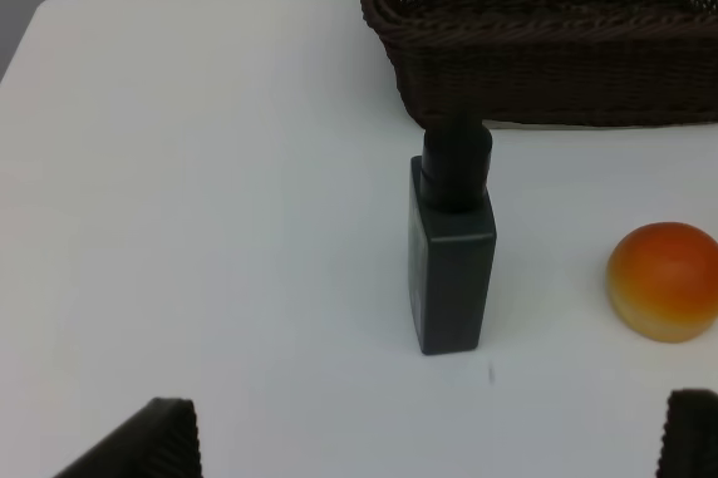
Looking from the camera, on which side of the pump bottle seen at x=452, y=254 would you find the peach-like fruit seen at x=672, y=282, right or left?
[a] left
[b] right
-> b
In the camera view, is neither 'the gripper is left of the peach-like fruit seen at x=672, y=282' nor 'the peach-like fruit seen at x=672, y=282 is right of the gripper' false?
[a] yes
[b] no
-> a
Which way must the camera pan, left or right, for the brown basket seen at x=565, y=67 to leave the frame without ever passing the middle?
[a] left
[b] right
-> a
